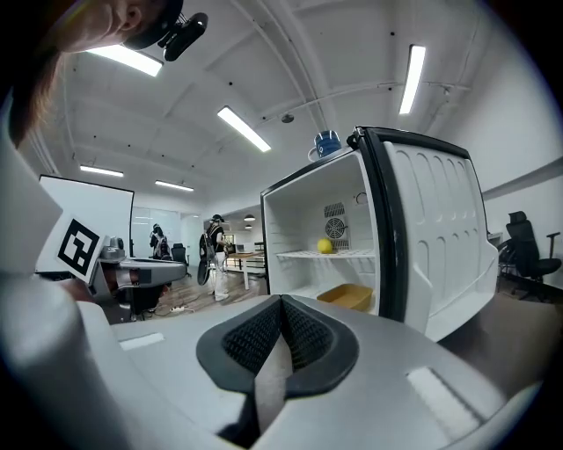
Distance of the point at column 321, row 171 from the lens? Estimated at 34.8 cm.
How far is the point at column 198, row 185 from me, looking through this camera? The camera is 483.3 cm from the point at column 198, row 185.
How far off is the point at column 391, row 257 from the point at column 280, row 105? I'd say 312.5 cm.
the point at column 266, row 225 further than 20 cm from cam Yes
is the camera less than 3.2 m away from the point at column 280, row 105 Yes
